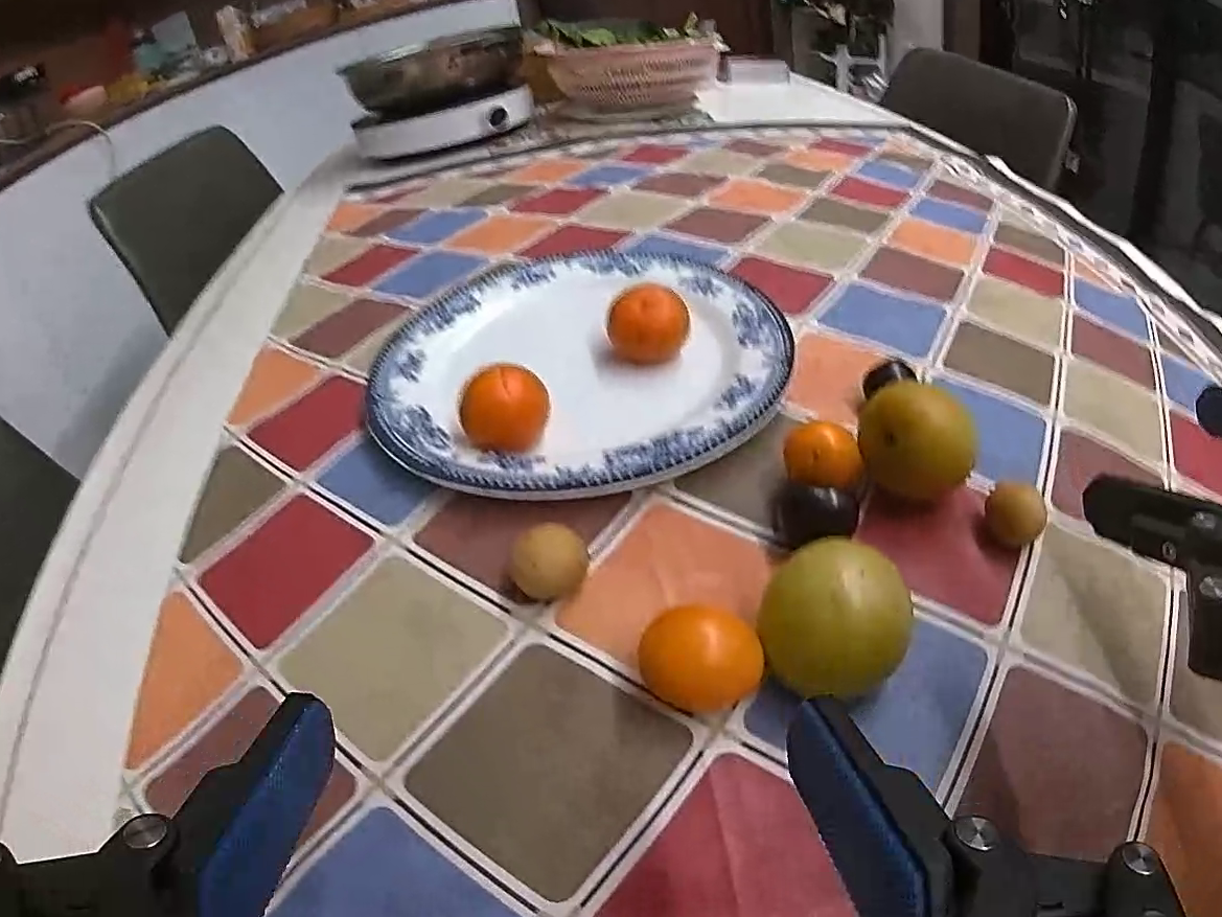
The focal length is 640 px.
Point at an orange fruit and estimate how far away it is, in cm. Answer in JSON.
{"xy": [698, 656], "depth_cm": 17.7}
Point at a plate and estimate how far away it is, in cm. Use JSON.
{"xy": [622, 429], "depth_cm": 28.2}
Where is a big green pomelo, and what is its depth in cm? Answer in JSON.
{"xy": [837, 618], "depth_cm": 16.3}
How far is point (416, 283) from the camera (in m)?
0.430
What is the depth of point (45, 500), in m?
0.581
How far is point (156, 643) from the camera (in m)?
0.241
